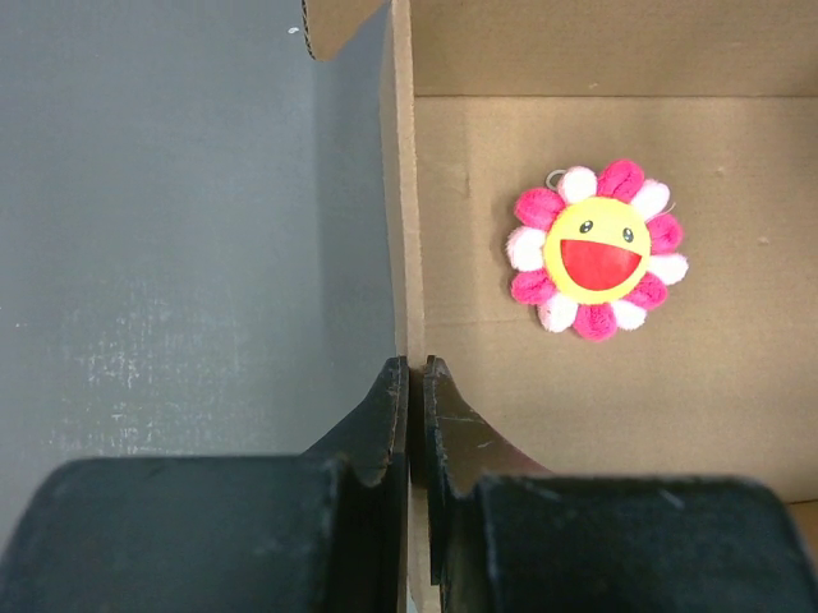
Operator: need width of the plush flower at (594, 249)
[1] 21mm [2] 69mm [3] 123mm [4] 38mm
Robot: 2
Operator: I'd like to know the distance between the table at (154, 256) and the plush flower at (594, 249).
[1] 166mm [2] 257mm
Robot: 1
